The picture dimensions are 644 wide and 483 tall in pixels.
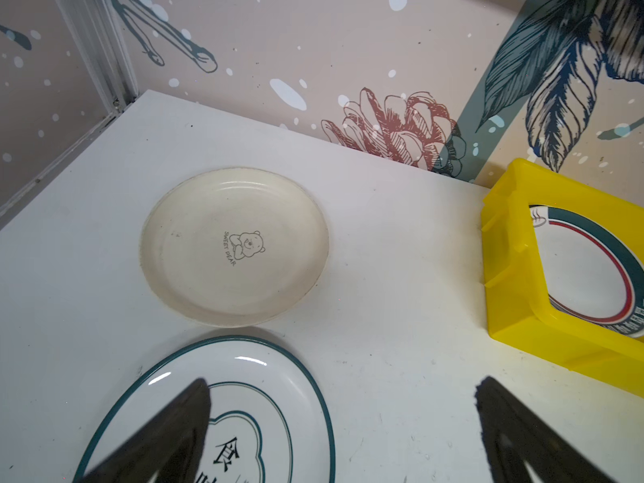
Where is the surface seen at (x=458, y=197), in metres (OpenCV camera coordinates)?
(0.239, -0.072, 0.456)

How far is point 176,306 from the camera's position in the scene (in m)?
0.28

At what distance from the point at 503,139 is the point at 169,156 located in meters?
0.52

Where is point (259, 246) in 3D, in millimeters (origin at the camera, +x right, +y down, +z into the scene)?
(-75, 6, 339)

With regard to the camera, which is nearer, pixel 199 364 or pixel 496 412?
pixel 496 412

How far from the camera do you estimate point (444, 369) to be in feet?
0.97

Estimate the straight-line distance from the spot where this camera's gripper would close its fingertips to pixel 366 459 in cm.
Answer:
20.2

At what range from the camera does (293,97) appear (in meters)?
0.45

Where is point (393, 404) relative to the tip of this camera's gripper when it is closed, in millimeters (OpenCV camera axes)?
(66, 103, 175)

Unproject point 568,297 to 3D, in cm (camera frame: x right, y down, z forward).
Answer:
(30.3, 6.4, 31.2)

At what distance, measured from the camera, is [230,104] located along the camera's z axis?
472 millimetres

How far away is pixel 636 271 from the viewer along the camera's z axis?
0.33 m

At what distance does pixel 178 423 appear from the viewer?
0.267 feet

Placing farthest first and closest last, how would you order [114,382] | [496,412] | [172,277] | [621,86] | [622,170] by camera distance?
[622,170], [621,86], [172,277], [114,382], [496,412]

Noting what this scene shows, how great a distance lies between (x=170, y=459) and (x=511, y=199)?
38.9 cm

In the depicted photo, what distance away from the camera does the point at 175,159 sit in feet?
1.28

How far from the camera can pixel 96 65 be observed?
0.42m

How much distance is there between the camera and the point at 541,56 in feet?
1.14

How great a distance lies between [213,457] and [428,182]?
0.44 meters

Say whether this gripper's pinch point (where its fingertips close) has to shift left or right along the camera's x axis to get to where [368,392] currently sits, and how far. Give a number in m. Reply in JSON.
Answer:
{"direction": "right", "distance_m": 0.042}

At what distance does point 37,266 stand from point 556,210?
63.4 cm

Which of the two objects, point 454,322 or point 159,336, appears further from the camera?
point 454,322

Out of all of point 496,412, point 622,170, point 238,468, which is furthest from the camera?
point 622,170

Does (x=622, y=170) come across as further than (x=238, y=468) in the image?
Yes

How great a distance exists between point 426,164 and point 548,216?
8.18 inches

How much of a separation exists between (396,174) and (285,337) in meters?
0.31

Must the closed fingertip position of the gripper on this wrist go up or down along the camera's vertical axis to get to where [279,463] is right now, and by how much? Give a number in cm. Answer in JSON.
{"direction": "down", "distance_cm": 12.3}
